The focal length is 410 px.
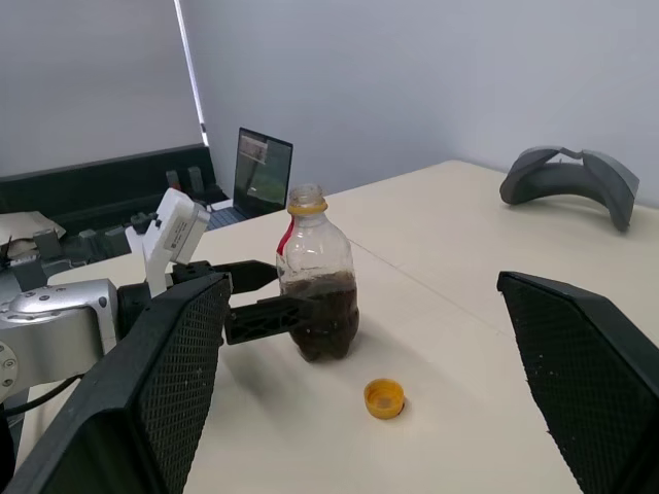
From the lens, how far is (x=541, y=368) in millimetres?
85

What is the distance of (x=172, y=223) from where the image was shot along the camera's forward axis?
0.880ft

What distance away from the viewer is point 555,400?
8.0 cm

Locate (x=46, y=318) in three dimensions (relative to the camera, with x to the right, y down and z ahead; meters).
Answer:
(-0.173, 0.043, 0.249)

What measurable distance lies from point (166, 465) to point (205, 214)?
0.232m

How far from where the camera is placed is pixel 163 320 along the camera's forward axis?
7.1 cm

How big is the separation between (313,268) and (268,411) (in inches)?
4.60

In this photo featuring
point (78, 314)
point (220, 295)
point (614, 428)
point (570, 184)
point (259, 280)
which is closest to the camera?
point (614, 428)

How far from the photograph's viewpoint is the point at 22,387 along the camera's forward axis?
249mm

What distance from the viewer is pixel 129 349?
2.56 inches

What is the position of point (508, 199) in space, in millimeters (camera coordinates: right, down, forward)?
(270, -73, 613)

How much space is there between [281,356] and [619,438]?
325 mm

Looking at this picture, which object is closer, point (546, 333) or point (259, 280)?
point (546, 333)

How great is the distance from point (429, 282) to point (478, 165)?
17.43 inches

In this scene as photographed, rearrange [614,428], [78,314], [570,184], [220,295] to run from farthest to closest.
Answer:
1. [570,184]
2. [78,314]
3. [220,295]
4. [614,428]

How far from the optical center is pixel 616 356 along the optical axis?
0.063 metres

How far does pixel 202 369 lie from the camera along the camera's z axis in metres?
0.081

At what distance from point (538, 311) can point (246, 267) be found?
0.309 m

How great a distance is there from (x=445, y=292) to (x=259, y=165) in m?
0.659

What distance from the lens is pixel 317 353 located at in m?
0.355

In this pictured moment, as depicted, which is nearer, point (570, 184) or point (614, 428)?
point (614, 428)

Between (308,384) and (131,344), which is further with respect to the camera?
(308,384)

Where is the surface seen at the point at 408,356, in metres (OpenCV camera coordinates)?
(0.070, 0.095, 0.357)
